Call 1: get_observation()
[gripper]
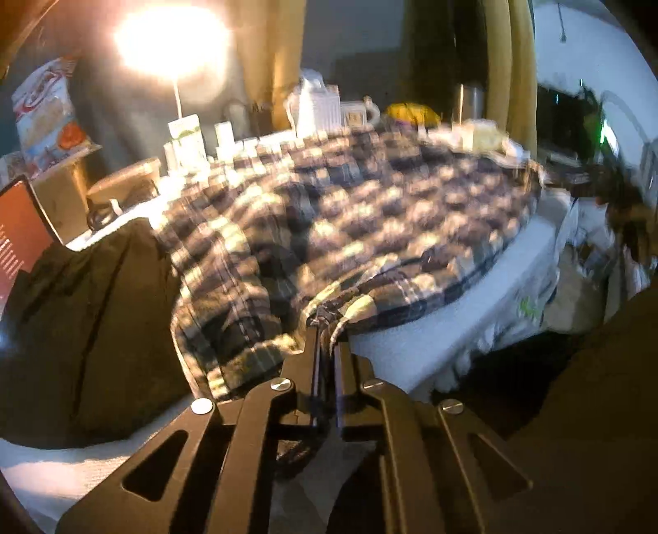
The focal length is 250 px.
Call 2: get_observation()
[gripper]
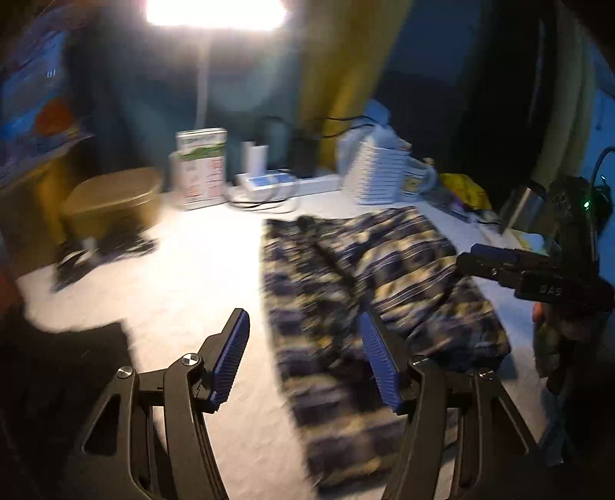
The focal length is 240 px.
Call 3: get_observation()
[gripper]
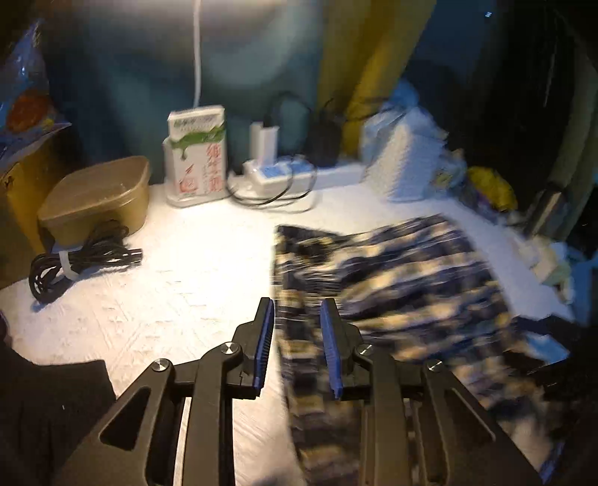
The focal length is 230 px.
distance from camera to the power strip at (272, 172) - 30.5 cm
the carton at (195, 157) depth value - 23.6 cm
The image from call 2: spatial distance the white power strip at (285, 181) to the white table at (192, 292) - 24.6 cm
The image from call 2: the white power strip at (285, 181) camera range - 38.6 cm
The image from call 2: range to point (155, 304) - 19.8 cm
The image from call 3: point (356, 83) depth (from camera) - 27.5 cm
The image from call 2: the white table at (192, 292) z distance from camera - 22.0 cm
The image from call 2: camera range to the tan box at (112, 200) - 22.2 cm
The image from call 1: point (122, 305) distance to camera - 15.3 cm
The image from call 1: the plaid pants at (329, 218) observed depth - 24.3 cm
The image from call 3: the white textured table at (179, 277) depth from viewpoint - 19.7 cm
